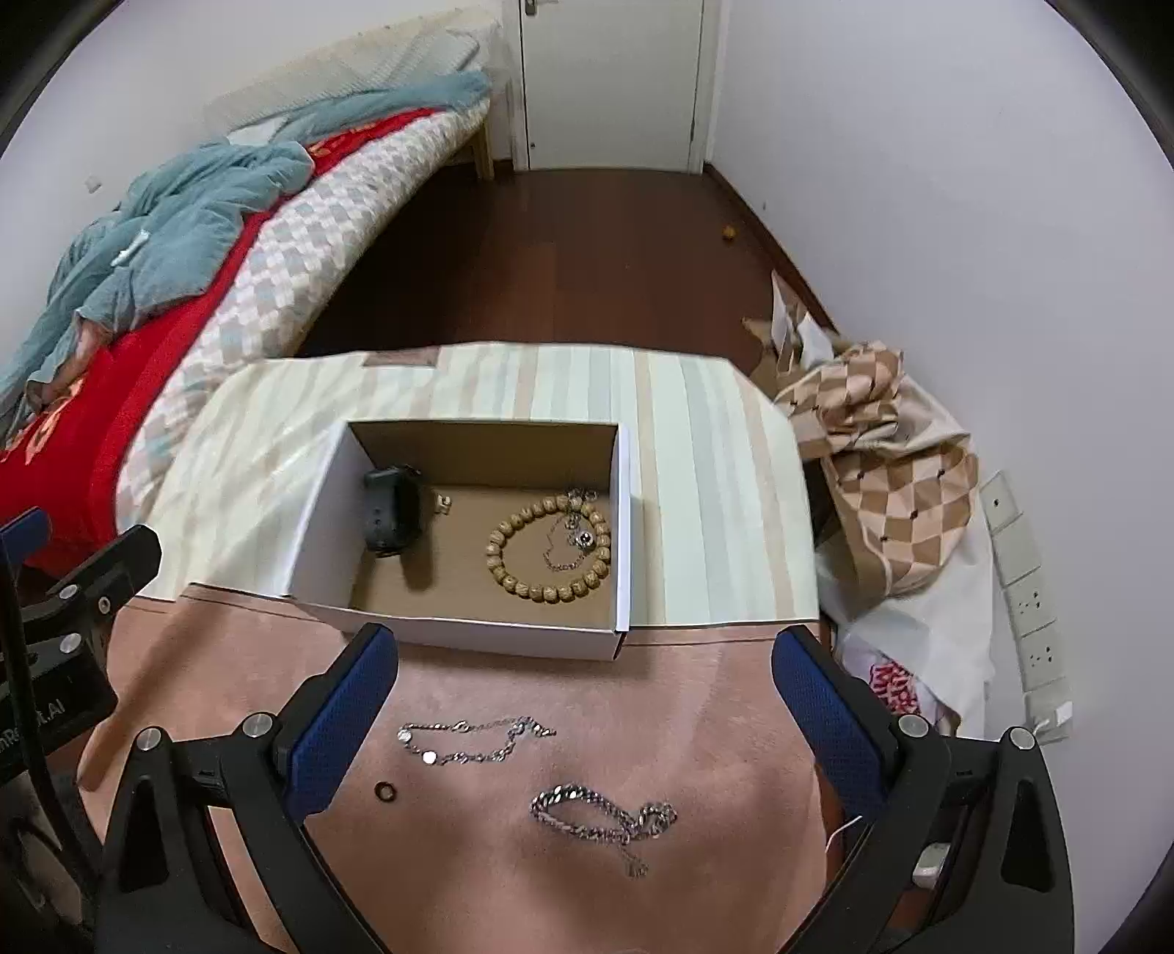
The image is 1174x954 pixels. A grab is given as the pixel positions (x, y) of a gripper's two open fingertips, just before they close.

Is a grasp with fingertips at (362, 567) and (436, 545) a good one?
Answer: Yes

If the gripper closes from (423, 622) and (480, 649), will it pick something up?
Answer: No

